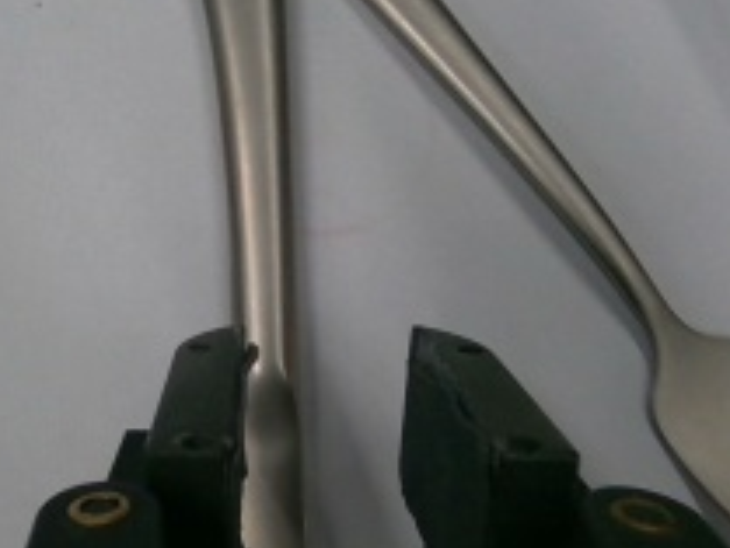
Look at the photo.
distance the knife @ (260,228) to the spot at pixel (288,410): 1.3 inches
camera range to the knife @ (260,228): 5.4 inches
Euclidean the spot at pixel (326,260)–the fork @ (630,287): 2.1 inches
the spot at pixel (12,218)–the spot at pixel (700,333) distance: 4.9 inches
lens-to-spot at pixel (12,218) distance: 5.3 inches
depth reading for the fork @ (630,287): 5.5 inches
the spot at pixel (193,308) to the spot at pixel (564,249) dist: 2.6 inches
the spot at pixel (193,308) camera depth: 5.3 inches
